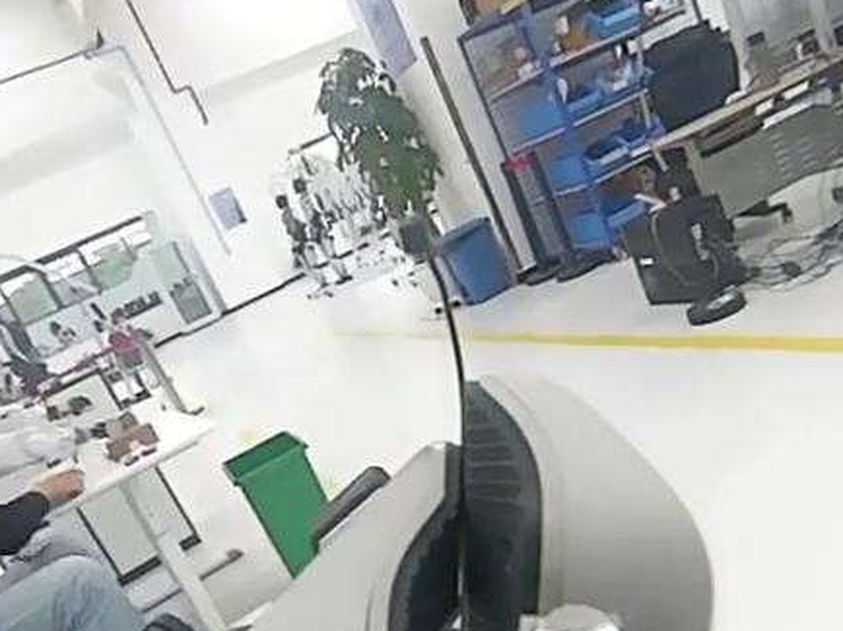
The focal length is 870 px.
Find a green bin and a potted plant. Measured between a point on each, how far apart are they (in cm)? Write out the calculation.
Green bin: at (272, 476), depth ≈ 265.9 cm
Potted plant: at (375, 134), depth ≈ 549.3 cm
Gap across the image ≈ 203.4 cm
Depth gap = 549.3 - 265.9 = 283.4 cm
Straight-line distance = √(gap across the image² + depth gap²) = √(203.4² + 283.4²) = 348.8 cm
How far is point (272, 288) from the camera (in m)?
6.99
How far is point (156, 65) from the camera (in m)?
6.69
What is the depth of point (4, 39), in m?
6.58
